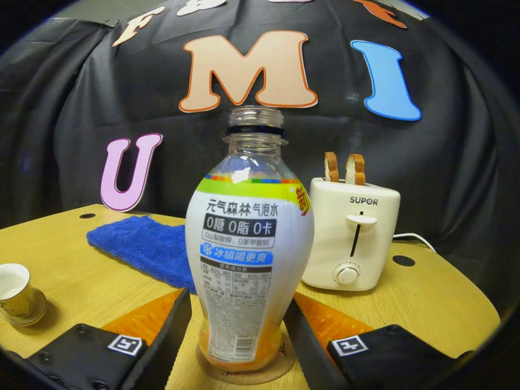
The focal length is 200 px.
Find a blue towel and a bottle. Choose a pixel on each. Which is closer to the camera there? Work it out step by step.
Blue towel: pixel (143, 242), depth ≈ 32.5 cm
Bottle: pixel (250, 218), depth ≈ 7.5 cm
Compare the depths: 7.5 < 32.5
Closer: bottle
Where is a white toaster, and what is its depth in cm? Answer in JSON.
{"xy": [355, 208], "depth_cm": 21.9}
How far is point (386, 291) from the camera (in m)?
0.23
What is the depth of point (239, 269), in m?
0.08
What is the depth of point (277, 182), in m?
0.08
